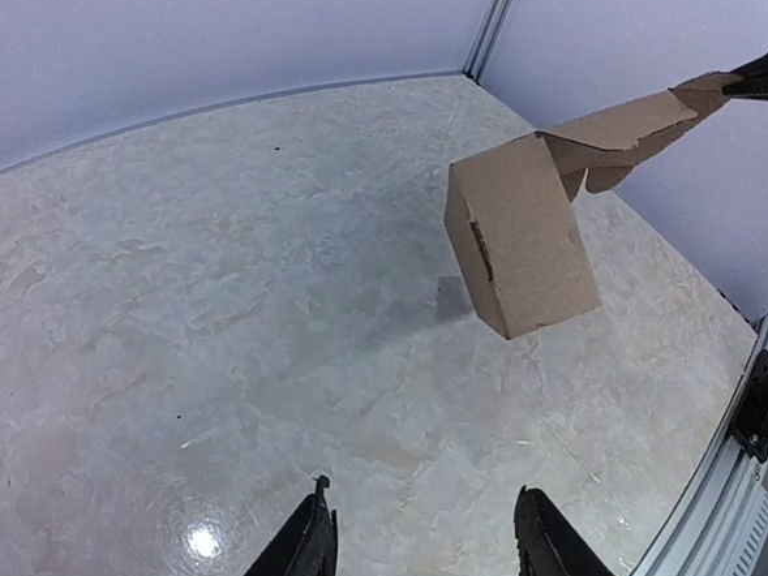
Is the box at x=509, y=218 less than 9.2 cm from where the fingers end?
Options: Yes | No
No

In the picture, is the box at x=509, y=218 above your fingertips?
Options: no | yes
yes

